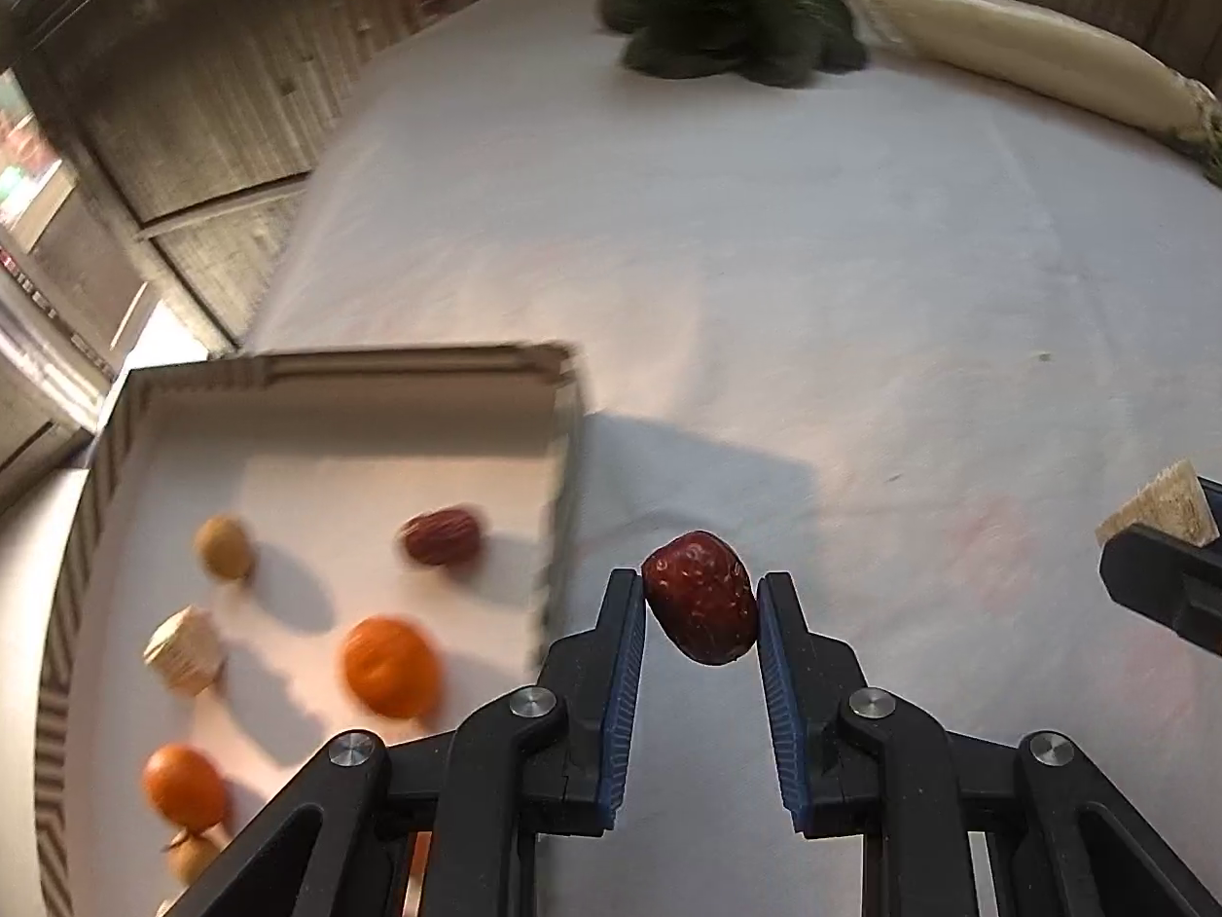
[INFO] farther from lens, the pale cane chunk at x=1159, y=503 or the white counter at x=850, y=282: The white counter.
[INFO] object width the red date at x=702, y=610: 2 cm.
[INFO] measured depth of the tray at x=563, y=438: 16 cm.
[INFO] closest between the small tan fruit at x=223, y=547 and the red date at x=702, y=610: The red date.
